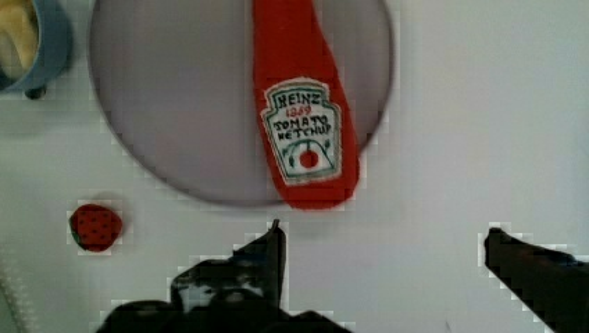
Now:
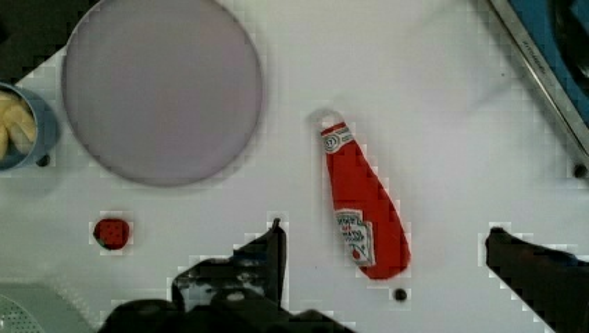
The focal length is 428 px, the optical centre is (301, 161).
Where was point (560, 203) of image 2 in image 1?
hidden
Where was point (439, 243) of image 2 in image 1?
[349, 245]
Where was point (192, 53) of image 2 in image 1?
out of view
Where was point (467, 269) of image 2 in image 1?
[375, 301]
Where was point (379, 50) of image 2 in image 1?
out of view
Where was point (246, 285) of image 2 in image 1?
on the gripper
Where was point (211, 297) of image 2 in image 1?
on the gripper
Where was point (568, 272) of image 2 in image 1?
on the gripper
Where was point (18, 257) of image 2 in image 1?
out of view
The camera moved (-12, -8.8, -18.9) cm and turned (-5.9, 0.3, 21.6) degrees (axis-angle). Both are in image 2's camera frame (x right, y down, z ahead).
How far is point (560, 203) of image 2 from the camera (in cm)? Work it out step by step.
Match in image 1: hidden, so can't triangulate
Depth by eye ≈ 53.3 cm
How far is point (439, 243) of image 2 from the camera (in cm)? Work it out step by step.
Match in image 1: (349, 245)
Lens distortion: small
Without the rotation = (349, 245) rotated by (5.9, -0.3, -21.6) degrees = (365, 178)
Shift in x = 365 - 439 = -74 px
Pixels from centre = 365 - 301 = 64 px
Depth = (focal length · move right - pixels from centre · move ahead) / shift = (428 · (-12) - 64 · (-18.9)) / (-74) = (-5136 - (-1209.6)) / (-74) = -3926.4 / (-74) = 53.1 cm
